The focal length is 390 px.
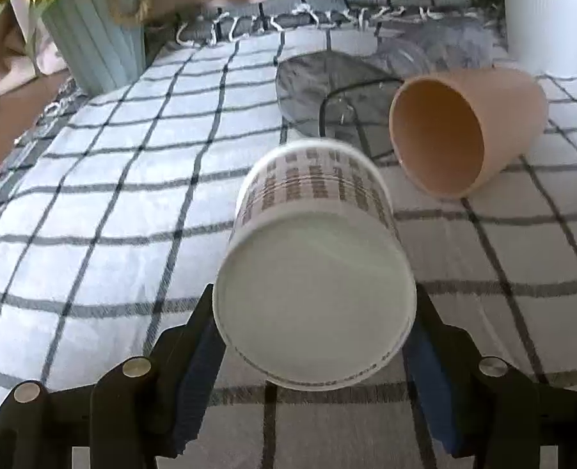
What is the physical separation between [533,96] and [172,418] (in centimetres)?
26.3

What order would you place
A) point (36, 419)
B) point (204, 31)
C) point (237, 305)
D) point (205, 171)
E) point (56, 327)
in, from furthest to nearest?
point (204, 31)
point (205, 171)
point (56, 327)
point (237, 305)
point (36, 419)

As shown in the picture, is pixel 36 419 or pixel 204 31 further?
pixel 204 31

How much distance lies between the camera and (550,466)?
110 millimetres

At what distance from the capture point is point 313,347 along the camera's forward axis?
0.094 meters

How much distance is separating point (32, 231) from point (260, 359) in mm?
237

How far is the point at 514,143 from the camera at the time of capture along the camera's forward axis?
19.6 cm

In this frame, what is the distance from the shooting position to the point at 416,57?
25.5 cm

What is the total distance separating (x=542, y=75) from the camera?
33.8 centimetres

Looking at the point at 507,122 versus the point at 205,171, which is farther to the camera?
the point at 205,171

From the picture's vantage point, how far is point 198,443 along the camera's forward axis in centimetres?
14.1

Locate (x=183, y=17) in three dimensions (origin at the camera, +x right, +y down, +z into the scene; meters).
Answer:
(-0.158, -0.307, 0.490)

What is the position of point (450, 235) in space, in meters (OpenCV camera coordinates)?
(0.088, 0.002, 0.203)

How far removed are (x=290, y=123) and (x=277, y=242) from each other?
0.233 metres

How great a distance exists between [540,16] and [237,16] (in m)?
0.396

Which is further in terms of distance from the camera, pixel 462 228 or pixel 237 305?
pixel 462 228

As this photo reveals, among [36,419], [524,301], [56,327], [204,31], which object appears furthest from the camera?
[204,31]

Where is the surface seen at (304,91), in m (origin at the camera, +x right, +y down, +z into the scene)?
(0.010, -0.093, 0.244)

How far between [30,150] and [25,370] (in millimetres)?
266

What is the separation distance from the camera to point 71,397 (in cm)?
7.4

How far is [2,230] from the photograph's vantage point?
252 millimetres

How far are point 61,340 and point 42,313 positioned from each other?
2.7 cm

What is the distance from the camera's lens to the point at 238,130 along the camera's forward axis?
0.308 metres
